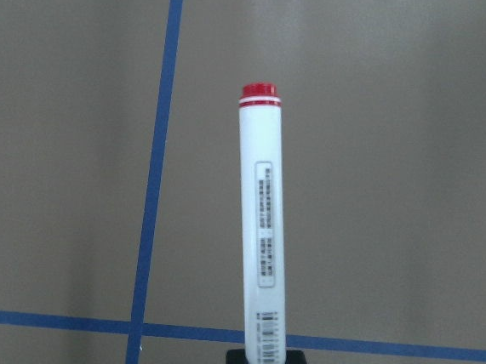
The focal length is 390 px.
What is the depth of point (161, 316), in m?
0.312
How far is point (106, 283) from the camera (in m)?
0.308
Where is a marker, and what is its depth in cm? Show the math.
Location: (260, 100)
Edge pixels: (242, 224), (281, 223)
Size in pixels = √((281 − 242)² + (224 − 223)²) = 39 px
True size ≈ 1.3 cm
Distance from the camera = focal length × true size ÷ size in pixels = 390 × 1.3 ÷ 39 = 13.0 cm
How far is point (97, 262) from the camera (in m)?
0.308
